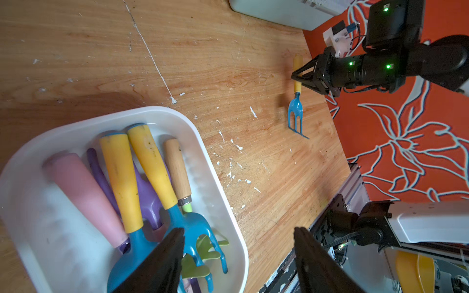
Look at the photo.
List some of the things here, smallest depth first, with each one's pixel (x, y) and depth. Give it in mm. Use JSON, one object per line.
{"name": "white plastic bin", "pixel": [60, 251], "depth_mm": 152}
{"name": "pink handled tool", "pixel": [68, 171], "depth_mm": 155}
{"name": "blue garden trowel", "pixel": [115, 148], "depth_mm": 174}
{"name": "purple garden tool", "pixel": [150, 205], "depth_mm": 202}
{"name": "yellow bucket", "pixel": [415, 272], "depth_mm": 555}

